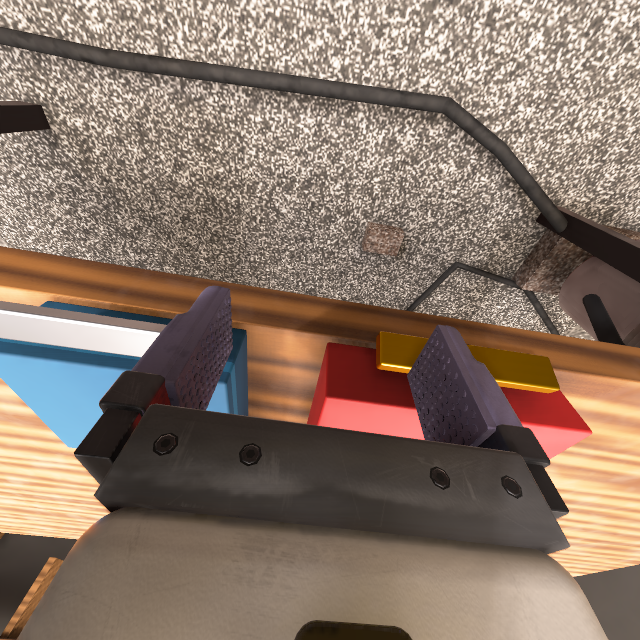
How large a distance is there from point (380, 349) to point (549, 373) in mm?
114

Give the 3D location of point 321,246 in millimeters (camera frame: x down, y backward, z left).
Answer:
(-290, -1043, -6)

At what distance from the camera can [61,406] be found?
18.1cm

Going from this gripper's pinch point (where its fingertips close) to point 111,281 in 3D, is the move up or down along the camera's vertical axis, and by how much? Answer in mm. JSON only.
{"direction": "up", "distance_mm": 38}

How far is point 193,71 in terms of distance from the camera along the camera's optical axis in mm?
685

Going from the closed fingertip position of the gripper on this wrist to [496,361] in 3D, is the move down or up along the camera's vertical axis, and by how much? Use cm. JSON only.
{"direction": "down", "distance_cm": 1.9}

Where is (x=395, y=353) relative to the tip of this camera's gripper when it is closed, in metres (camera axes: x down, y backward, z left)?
(0.013, -0.035, -0.043)

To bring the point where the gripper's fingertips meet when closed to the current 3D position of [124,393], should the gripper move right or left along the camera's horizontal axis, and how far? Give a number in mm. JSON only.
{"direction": "left", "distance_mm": 55}

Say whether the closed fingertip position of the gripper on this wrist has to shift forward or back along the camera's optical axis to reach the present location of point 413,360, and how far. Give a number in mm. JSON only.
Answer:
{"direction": "forward", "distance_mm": 34}

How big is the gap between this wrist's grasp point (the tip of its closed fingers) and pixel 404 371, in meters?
0.066

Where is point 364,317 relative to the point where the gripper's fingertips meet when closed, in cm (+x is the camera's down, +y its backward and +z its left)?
(-1.0, -9.0, -3.3)

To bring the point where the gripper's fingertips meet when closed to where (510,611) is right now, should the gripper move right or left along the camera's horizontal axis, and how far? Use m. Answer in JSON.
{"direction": "right", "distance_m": 0.028}

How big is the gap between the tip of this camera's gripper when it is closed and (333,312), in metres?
0.090

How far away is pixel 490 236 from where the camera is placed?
990 mm

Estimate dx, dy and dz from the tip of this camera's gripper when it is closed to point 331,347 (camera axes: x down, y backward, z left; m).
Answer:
(0.012, -0.064, -0.004)

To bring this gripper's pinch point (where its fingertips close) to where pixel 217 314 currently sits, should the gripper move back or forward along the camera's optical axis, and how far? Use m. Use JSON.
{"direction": "back", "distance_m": 0.027}

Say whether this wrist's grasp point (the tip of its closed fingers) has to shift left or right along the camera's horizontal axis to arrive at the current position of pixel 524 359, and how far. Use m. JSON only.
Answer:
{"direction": "right", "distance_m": 0.132}

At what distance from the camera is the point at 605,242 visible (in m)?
0.709

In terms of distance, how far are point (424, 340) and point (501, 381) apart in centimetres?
5.3
